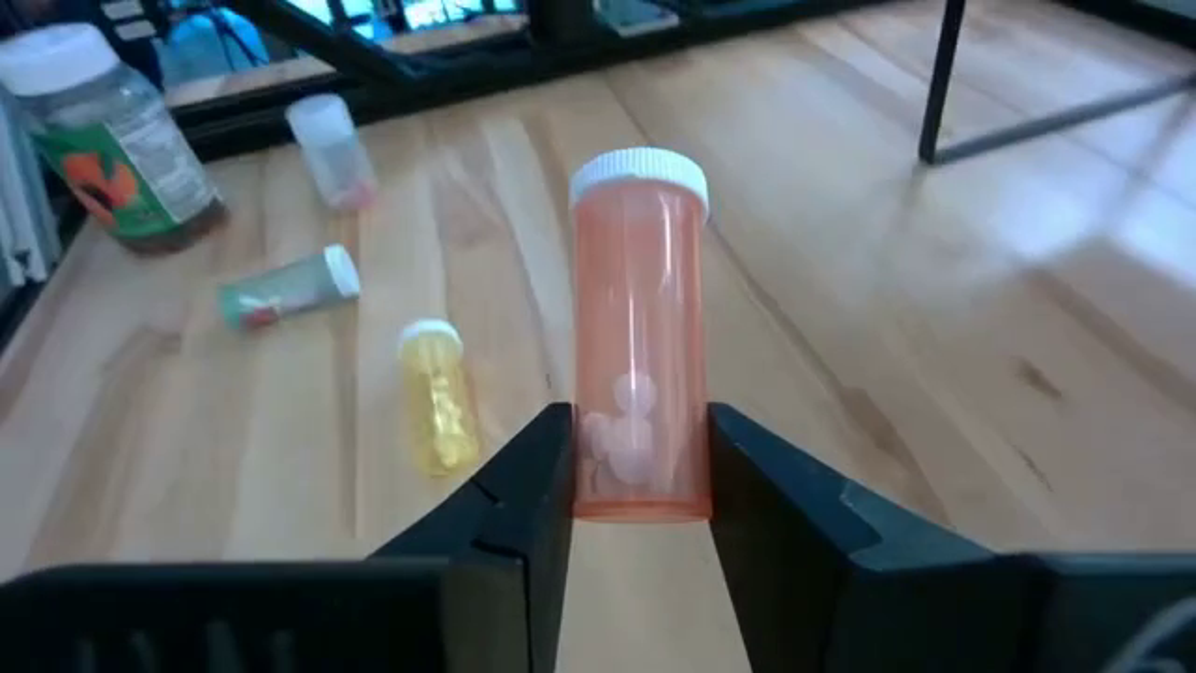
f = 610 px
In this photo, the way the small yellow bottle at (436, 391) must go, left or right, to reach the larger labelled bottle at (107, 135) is left.
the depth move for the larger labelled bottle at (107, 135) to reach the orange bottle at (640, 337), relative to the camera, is closer
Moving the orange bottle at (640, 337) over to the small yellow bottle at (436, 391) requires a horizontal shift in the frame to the left.
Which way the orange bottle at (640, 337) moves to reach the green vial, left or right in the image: left.
